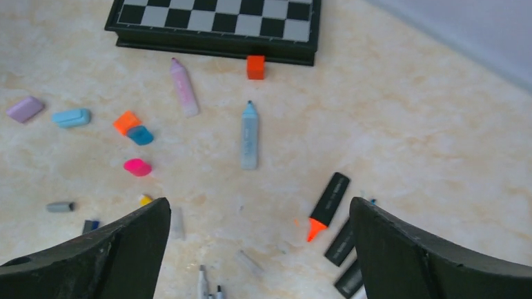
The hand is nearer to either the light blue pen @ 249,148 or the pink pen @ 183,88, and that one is the light blue pen.
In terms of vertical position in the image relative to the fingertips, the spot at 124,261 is further down.
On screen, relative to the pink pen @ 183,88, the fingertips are lower.
